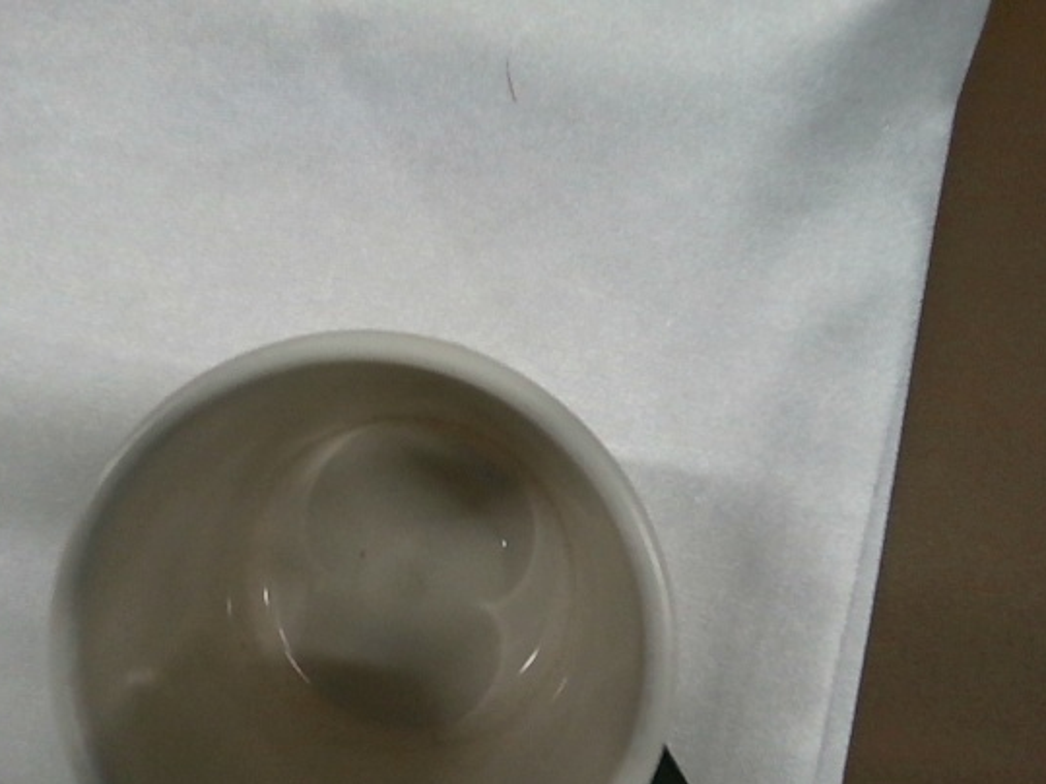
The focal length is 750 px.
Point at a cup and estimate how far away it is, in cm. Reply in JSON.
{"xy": [363, 639], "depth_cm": 19.0}
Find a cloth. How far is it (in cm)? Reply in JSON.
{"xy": [658, 204], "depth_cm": 19.2}
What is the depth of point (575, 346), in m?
0.193
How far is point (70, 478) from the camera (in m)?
0.198
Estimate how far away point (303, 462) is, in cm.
18.8
